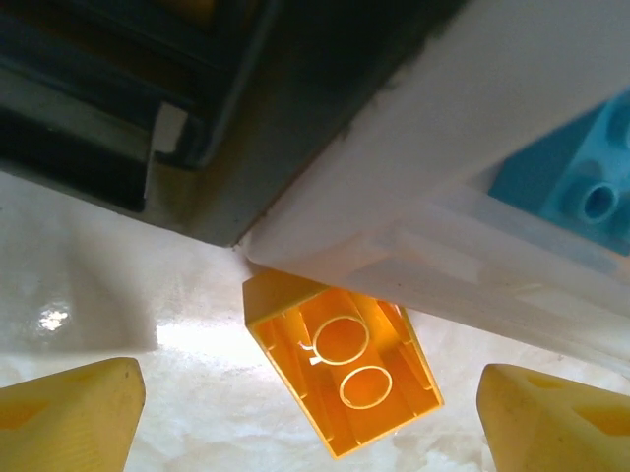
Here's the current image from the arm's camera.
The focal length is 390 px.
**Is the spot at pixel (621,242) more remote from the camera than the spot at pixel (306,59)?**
Yes

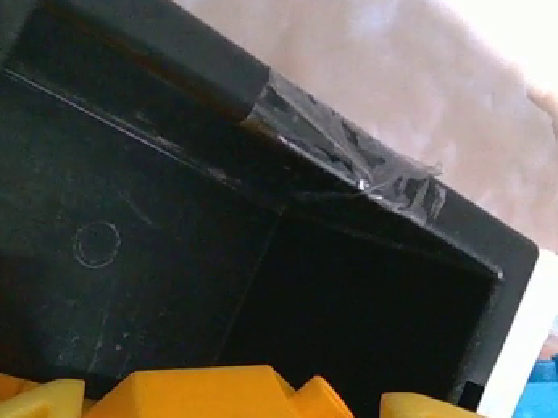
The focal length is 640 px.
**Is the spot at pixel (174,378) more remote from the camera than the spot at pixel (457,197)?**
No

